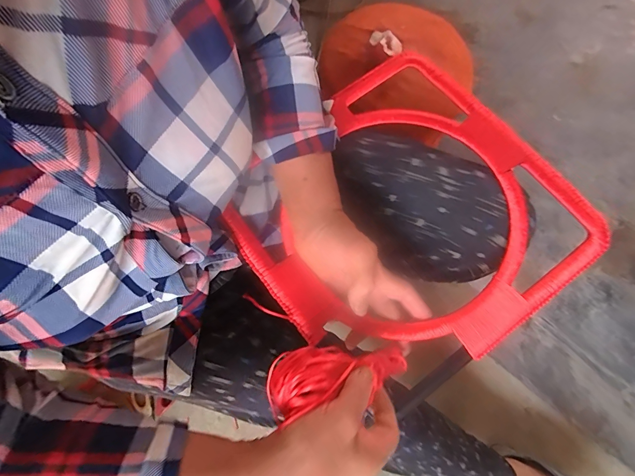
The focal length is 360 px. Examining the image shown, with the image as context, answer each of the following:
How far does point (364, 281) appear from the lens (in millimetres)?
315

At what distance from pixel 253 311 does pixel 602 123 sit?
3.685ft

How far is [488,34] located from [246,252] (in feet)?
3.68

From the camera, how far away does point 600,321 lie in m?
0.84

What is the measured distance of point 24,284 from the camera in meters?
0.23

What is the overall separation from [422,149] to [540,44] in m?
0.94

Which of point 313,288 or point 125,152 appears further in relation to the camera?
point 313,288

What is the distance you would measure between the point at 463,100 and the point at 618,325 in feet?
2.50

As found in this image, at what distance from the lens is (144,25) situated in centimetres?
20.6

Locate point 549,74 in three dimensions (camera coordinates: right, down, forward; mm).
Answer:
(671, -473, 1035)

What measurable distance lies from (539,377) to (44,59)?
0.93 m

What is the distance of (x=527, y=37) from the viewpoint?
1.05 m

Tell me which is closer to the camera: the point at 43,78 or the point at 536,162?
the point at 43,78

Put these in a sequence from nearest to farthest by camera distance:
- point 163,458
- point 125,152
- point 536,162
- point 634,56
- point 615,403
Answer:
point 125,152 < point 163,458 < point 536,162 < point 615,403 < point 634,56

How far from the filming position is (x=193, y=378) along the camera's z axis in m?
0.39

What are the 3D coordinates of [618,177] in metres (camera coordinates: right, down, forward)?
(0.786, -0.159, 0.934)

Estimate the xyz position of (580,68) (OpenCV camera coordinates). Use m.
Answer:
(0.753, -0.486, 1.021)

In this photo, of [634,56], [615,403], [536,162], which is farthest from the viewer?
[634,56]

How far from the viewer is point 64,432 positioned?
270 mm

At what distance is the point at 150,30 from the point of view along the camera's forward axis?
0.21 metres

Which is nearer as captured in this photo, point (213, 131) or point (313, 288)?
point (213, 131)

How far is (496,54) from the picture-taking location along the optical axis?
108.0cm
